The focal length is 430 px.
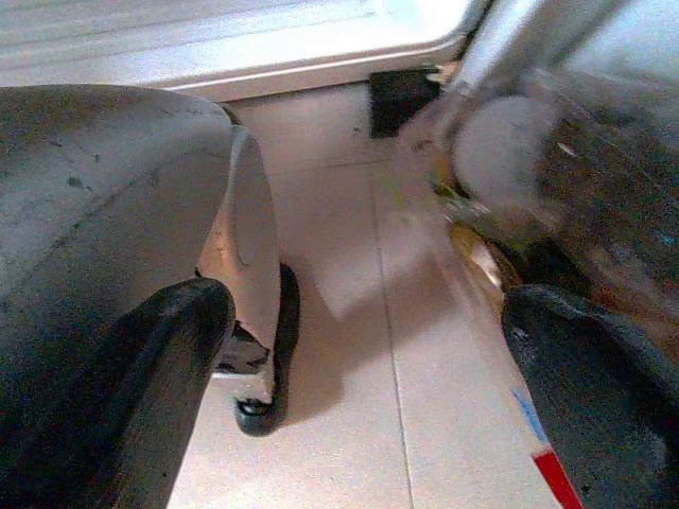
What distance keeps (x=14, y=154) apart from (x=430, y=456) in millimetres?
536

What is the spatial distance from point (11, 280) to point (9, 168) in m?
0.021

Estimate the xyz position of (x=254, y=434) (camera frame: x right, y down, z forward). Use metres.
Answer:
(-0.093, 0.201, 0.462)

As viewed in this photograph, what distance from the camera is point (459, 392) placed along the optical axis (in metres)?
0.514

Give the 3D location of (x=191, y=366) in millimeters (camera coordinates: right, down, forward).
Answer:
(-27, 22, 79)

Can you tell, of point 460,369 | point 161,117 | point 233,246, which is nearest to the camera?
point 161,117

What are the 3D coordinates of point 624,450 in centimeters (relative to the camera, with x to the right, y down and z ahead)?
(4.3, 3.1, 6.5)

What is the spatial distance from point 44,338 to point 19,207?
22 mm

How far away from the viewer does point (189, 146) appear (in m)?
0.132

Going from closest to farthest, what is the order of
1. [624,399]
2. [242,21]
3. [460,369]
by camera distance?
[624,399], [242,21], [460,369]

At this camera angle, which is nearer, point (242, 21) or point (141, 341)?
point (141, 341)

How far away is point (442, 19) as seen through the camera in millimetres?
396

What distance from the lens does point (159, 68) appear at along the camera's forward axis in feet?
1.377

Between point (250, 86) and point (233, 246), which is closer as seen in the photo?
point (233, 246)

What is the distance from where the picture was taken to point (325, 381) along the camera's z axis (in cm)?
52.9

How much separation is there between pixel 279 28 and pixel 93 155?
1.240ft

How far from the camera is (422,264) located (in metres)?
0.540

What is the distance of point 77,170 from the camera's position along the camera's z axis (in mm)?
84

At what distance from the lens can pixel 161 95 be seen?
0.129 m

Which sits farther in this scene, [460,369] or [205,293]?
[460,369]

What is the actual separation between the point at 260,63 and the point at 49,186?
1.265ft

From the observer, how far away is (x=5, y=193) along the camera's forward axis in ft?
0.232

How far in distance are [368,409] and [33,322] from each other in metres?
0.497
